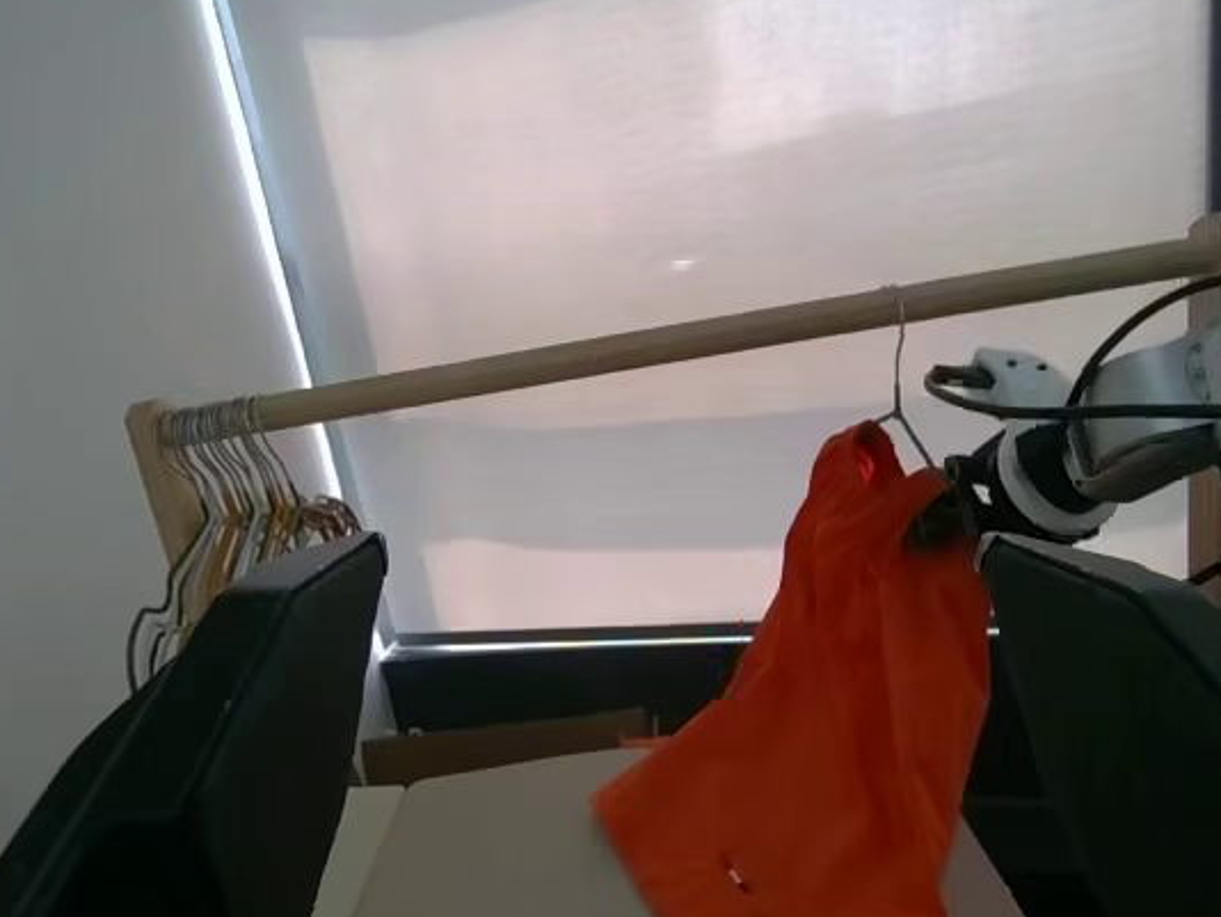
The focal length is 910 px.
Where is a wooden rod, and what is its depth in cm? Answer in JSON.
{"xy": [1194, 254], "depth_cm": 51.5}
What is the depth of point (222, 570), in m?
0.66
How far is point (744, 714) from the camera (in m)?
0.57
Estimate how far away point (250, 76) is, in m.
1.14
